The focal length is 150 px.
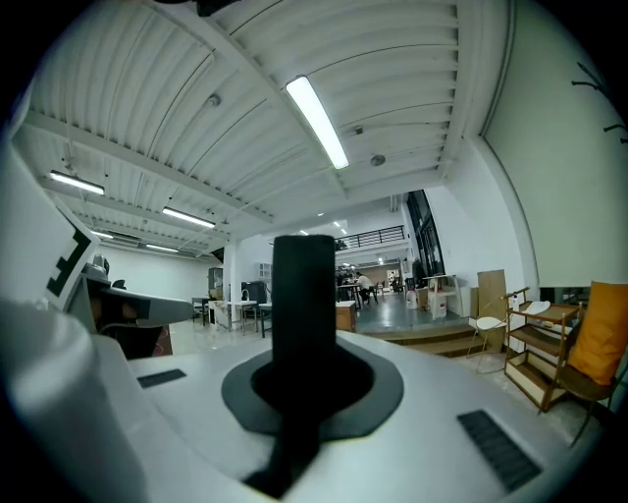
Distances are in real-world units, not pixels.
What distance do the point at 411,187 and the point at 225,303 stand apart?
512.5 cm

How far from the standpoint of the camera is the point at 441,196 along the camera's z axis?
2408 mm

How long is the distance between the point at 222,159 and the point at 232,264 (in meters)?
3.022

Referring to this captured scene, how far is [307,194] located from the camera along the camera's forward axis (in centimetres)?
280.7

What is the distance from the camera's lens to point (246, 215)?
330.5cm

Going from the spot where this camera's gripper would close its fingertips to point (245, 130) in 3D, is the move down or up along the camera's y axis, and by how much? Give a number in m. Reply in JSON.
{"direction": "up", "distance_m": 1.483}

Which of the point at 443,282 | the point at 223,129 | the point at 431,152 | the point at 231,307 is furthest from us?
the point at 231,307

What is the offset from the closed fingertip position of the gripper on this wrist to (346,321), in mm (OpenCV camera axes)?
(475, 1013, 2061)

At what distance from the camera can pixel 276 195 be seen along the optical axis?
2727mm

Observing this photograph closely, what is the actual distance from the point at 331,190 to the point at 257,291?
10.820ft

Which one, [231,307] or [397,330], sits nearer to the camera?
[397,330]

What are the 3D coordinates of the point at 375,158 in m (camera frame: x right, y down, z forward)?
(0.704, -1.150, 1.532)

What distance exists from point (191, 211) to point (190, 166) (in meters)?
1.548

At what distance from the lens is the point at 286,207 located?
10.593 feet

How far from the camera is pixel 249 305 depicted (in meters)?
3.447

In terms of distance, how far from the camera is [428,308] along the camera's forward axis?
8.874ft

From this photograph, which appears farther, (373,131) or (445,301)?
(445,301)

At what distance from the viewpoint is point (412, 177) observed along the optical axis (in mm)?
2248

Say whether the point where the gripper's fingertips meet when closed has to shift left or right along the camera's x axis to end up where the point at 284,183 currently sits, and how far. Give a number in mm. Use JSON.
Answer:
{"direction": "left", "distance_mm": 568}

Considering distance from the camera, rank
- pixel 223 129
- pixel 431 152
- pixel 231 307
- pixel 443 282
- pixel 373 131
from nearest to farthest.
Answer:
pixel 223 129 < pixel 373 131 < pixel 431 152 < pixel 443 282 < pixel 231 307

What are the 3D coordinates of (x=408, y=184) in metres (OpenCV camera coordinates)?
(1.675, -1.272, 2.293)

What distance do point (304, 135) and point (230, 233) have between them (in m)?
3.903

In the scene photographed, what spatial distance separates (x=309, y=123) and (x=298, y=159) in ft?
2.661

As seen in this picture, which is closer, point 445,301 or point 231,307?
point 445,301

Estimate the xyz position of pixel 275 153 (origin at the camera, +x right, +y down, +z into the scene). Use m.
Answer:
(-0.569, -1.365, 1.745)

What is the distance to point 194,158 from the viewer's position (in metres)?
1.482

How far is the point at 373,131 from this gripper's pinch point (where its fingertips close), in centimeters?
222.4
